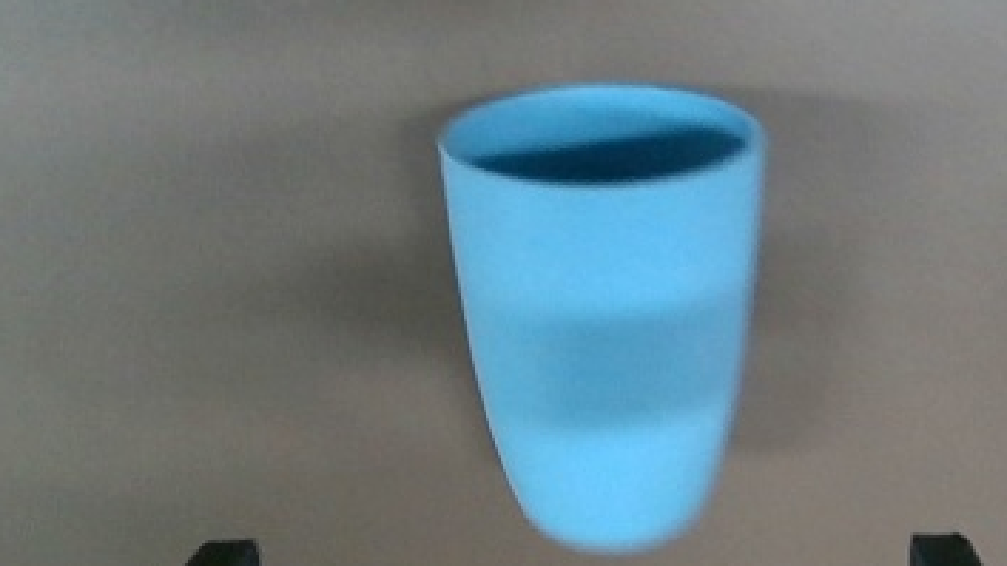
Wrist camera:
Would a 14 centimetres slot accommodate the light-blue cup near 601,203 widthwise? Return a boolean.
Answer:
true
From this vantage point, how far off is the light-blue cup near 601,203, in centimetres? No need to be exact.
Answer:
around 23 centimetres
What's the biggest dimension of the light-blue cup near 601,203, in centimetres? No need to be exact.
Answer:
around 11 centimetres
